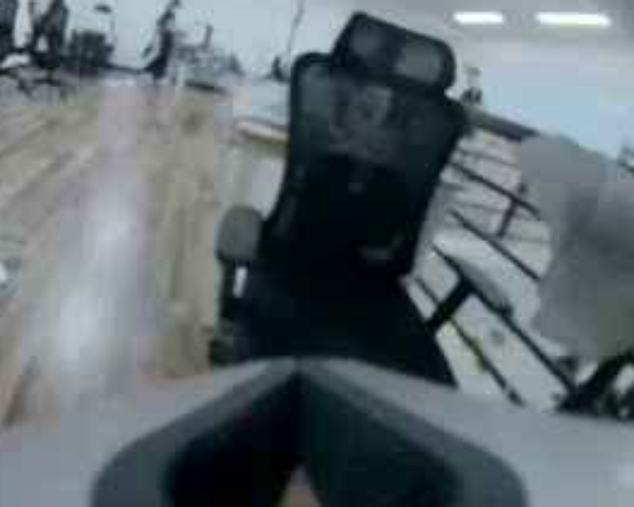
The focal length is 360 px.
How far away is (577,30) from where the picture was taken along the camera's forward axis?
4.502 m

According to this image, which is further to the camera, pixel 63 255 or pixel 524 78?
pixel 524 78

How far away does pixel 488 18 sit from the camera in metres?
5.216

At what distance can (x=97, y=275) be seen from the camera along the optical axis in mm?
1300

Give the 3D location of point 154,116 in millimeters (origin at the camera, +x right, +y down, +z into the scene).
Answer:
(-1753, -1440, 3458)

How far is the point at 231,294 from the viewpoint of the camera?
81.7 cm

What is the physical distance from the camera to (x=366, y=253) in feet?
3.401

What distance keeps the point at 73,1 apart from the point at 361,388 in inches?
273.73

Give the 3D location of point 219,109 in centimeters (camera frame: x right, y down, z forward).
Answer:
(-138.7, -203.4, 472.7)

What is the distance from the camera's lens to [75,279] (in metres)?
1.232

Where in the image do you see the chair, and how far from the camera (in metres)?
(349, 215), 0.982 metres

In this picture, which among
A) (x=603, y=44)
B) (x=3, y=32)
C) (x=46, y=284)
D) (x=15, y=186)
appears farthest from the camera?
(x=603, y=44)

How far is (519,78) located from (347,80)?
618.0cm

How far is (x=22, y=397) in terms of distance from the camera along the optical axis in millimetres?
799

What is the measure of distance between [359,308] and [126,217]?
137.8 centimetres

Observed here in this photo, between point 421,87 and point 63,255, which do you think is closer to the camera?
point 421,87

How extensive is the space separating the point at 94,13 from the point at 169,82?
1.863 m

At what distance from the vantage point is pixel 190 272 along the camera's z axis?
1530mm
